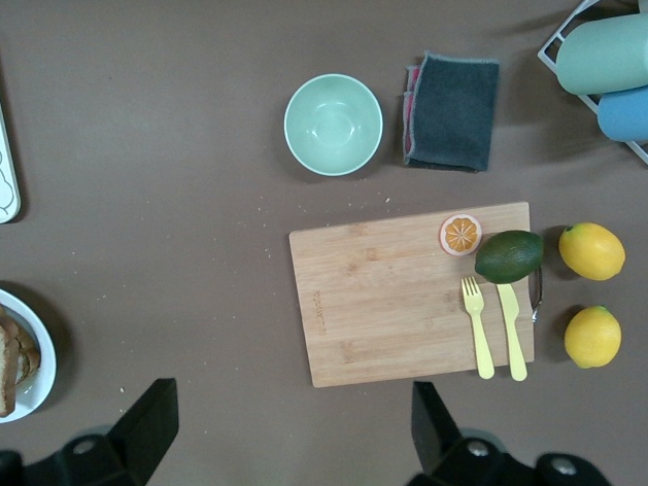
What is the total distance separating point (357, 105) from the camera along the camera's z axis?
1.641 ft

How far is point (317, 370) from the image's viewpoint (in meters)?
0.59

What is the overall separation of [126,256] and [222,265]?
142 millimetres

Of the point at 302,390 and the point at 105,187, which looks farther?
the point at 302,390

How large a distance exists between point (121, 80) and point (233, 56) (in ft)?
0.51

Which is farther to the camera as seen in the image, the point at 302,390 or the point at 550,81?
the point at 302,390

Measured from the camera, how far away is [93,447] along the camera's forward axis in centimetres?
10.6

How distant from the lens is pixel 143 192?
1.839 ft

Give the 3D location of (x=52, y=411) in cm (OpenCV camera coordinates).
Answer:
(-43.6, 27.0, 63.2)

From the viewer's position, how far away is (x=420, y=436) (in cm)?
13.3

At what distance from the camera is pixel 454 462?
98 mm

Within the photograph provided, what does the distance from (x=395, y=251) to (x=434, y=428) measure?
0.44m

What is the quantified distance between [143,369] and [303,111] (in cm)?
45.5

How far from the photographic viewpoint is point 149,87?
21.01 inches

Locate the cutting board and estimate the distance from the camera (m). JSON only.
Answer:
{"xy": [411, 289], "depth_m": 0.560}

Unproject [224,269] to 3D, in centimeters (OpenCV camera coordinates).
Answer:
(-14.5, 3.8, 57.9)

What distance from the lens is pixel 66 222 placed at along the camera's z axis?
22.53 inches

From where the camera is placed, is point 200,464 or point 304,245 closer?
point 304,245
